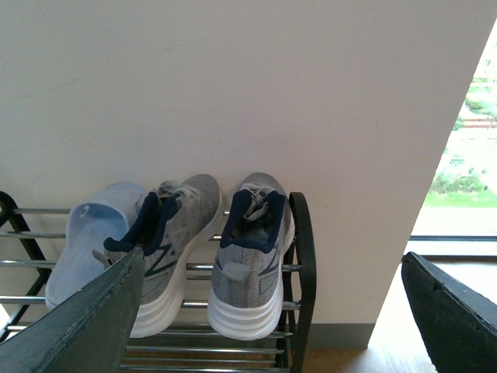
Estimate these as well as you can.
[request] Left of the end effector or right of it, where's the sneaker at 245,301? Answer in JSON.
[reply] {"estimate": "left"}
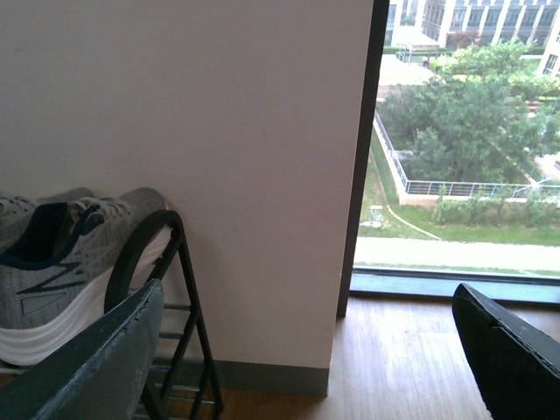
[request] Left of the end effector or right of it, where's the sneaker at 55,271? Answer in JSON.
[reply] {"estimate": "left"}
